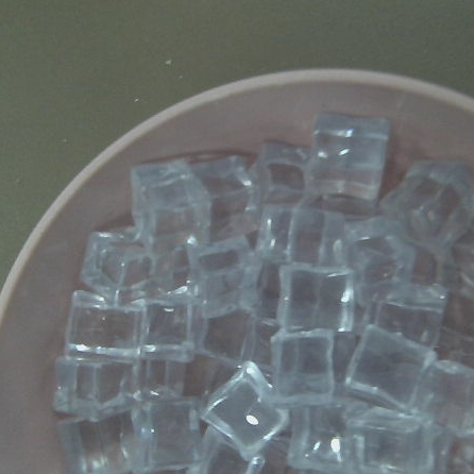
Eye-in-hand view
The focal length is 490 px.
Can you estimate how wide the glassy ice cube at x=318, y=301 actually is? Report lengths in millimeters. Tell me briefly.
The glassy ice cube at x=318, y=301 has a width of 25 mm.
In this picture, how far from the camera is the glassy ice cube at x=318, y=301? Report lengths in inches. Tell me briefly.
Along the camera's viewing axis, the glassy ice cube at x=318, y=301 is 7 in out.
